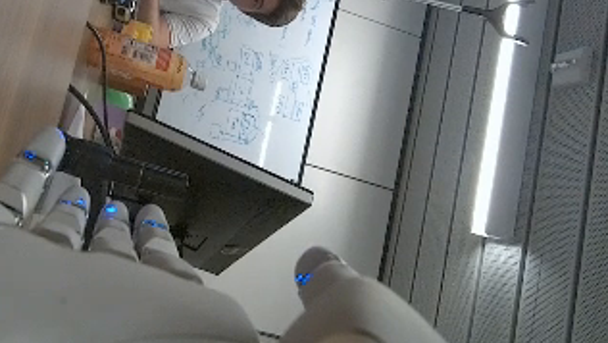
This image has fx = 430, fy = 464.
Depth check: which is nearer the camera, the spot at (464,274) or the spot at (424,56)?
The spot at (464,274) is in front.

Which is closer: the spot at (522,51), the spot at (383,160)?
The closer one is the spot at (522,51).

Is the spot at (489,41) nearer than 1.2 m to the camera or not?
No

What distance separates the spot at (293,27) from the camera (meters)?
About 2.01 m.

how far is it the spot at (464,274) to the spot at (383,160)
(Unit: meters)
About 0.68 m.

How far apart are the spot at (522,51) and the spot at (293,27) in real space, point to point (meters)?
Somewhere around 0.90 m.

How far is the spot at (191,122) from the spot at (424,56) (meters)?
approx 1.33 m

